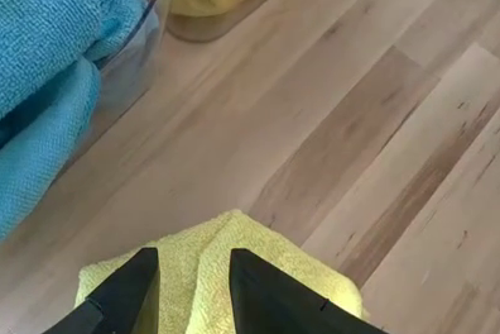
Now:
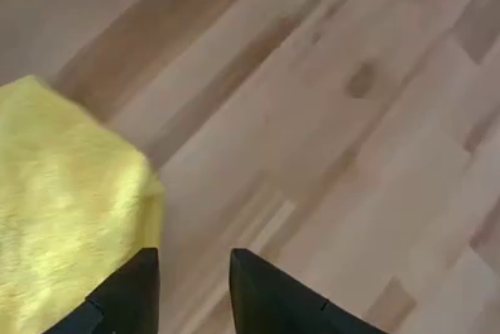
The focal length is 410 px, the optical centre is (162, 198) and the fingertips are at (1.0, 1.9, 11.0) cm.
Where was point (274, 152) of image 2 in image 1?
[480, 267]
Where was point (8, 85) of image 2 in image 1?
[215, 219]
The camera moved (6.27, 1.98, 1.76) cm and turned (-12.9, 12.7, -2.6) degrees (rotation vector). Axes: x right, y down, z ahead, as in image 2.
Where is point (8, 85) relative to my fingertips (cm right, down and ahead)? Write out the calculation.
In image 1: (215, 219)
Lens distortion: small
Without the rotation = (215, 219) rotated by (12.9, -12.7, 2.6) degrees = (125, 126)
Disparity in x = 125 - 8 = 117 px
Pixels from centre = 125 - 162 = -37 px
Depth = (focal length * move right - pixels from centre * move ahead) / disparity = (410 * 6.27 - (-37) * 1.76) / 117 = (2570.7 - (-65.12)) / 117 = 2635.82 / 117 = 22.5 cm
Right of the camera = (x - centre x) * depth / focal length = (8 - 162) * 22.5 / 410 = -8.5 cm
Down from the camera = (y - centre y) * depth / focal length = (85 - 198) * 22.5 / 410 = -6.2 cm
From the fingertips = (right, down, depth) - fingertips = (-8.5, -6.2, 22.5) - (1.0, 1.9, 11.0) = (-9.5, -8.1, 11.5) cm
Would the fingertips close on that exact spot? no
